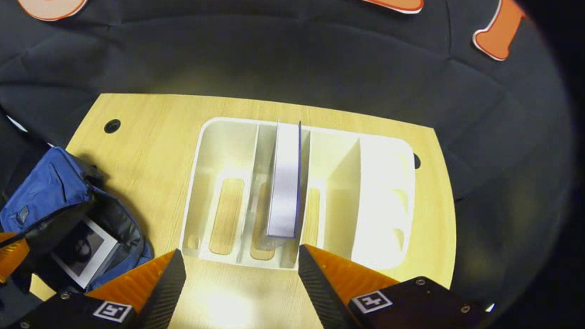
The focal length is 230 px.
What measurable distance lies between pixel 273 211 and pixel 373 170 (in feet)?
0.636

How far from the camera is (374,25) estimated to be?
0.277 meters

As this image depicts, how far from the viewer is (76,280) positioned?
239mm

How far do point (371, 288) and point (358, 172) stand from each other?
0.266m

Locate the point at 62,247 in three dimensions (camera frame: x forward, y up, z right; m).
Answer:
(0.257, -0.218, -0.459)

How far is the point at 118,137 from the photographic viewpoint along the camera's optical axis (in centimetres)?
47.0

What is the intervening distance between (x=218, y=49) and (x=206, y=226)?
0.395 m

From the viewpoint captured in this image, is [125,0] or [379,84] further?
[379,84]

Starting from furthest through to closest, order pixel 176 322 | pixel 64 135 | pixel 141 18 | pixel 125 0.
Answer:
pixel 64 135 > pixel 176 322 > pixel 141 18 > pixel 125 0

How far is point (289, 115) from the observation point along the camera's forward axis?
1.921ft

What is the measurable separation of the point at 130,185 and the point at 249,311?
1.347 feet

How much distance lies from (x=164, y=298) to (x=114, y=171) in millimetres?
504

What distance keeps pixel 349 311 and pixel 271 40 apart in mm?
410

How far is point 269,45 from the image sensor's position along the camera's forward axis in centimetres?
35.2

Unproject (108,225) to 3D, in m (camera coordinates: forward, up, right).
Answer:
(0.335, -0.154, -0.365)

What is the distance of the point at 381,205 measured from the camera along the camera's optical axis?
1.072 feet

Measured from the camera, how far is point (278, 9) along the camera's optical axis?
0.263 metres

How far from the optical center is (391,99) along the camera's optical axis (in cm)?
51.4

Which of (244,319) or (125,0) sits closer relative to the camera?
(125,0)

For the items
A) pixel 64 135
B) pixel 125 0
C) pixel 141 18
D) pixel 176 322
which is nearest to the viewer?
pixel 125 0

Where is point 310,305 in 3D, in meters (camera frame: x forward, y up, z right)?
(0.368, -0.311, 0.058)

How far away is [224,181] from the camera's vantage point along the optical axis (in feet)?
1.496
